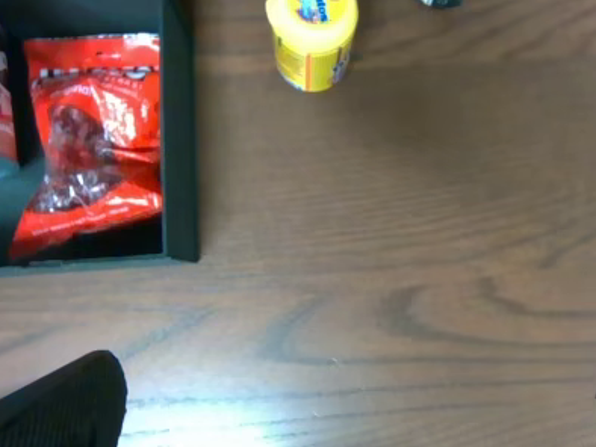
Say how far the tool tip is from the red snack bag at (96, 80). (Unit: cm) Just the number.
32.1
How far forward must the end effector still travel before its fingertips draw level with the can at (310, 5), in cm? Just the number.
25.8
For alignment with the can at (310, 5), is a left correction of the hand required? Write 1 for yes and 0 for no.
1
